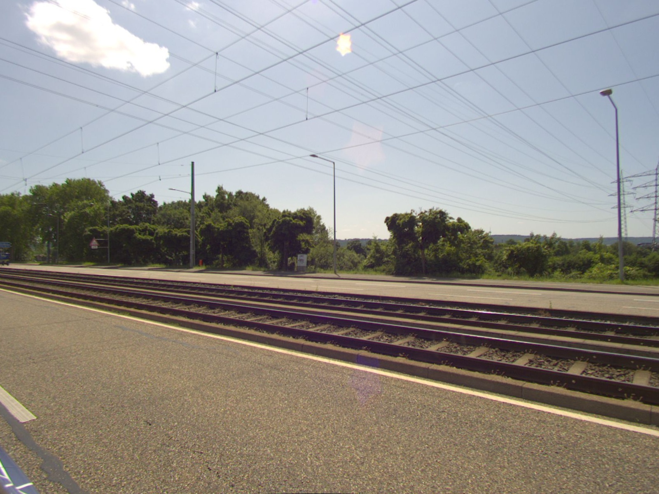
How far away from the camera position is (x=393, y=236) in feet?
97.4

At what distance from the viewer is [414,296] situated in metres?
14.9

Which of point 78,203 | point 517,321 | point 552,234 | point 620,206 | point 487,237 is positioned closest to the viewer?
point 517,321

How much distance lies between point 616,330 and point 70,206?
283ft

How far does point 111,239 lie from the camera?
5872cm

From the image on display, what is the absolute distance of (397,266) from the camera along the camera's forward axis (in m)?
27.8

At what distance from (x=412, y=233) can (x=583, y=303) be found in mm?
15433

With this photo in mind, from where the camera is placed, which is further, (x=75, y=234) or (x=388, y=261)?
(x=75, y=234)

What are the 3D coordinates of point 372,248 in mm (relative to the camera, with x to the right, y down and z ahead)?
(3648, 164, 35341)

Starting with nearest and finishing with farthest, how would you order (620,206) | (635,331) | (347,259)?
(635,331)
(620,206)
(347,259)

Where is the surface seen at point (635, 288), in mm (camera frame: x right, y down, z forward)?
(13044, 1741, 17968)

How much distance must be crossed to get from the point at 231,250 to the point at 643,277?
3213 centimetres

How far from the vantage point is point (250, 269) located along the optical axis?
124 feet

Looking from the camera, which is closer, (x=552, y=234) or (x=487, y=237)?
(x=552, y=234)

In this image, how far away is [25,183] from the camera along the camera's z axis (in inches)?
1280

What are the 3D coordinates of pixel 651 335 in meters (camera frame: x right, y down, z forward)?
(6.01, 1.60, 7.86)

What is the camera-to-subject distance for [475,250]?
2951cm

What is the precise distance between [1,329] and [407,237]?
76.9 ft

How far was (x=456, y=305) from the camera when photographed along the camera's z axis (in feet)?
36.8

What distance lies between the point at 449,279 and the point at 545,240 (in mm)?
6986

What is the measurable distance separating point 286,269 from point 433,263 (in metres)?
13.6

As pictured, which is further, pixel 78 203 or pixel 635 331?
pixel 78 203

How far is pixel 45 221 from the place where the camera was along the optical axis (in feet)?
245
